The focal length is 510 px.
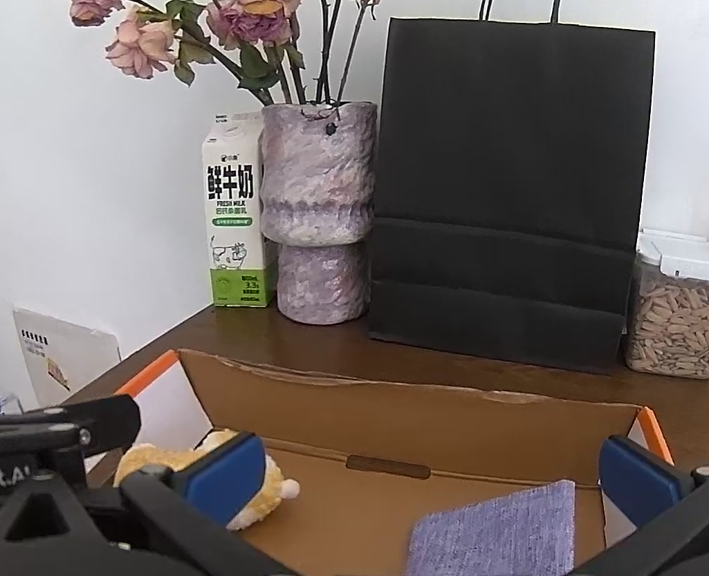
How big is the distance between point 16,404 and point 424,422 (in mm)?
1409

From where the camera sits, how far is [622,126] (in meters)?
0.38

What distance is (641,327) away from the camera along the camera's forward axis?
0.44 m

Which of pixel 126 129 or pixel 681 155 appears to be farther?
pixel 126 129

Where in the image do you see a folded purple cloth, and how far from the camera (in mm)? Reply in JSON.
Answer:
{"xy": [496, 533], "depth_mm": 239}

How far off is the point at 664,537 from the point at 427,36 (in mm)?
475

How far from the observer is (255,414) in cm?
36.5

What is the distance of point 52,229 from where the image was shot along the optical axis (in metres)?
0.91

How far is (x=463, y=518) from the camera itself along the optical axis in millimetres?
266

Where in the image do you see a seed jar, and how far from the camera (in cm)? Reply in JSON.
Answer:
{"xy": [676, 326], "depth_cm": 42.0}

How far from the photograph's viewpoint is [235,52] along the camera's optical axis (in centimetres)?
54.7

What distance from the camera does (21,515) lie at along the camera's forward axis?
0.221 feet

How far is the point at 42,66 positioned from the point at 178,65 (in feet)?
1.90

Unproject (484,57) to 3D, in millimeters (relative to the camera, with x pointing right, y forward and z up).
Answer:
(113, 430, 215)

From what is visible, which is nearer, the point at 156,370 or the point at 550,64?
the point at 156,370

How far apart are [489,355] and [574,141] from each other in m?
0.22

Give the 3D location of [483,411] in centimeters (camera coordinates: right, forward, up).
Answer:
(8.0, 30.9, -7.8)

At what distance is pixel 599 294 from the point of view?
43.6cm

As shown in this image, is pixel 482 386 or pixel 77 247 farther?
pixel 77 247
